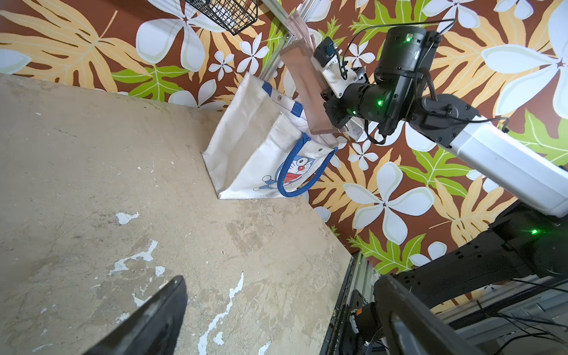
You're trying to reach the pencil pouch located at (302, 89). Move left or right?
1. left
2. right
2

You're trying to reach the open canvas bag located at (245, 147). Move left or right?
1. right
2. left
2

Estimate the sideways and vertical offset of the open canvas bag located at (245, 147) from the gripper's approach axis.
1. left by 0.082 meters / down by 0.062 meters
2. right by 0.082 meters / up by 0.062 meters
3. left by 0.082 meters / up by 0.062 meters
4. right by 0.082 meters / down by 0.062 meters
1

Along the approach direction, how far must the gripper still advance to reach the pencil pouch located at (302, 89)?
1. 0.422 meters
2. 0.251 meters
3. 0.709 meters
1

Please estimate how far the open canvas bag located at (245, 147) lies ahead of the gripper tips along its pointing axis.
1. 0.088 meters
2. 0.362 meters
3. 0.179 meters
2

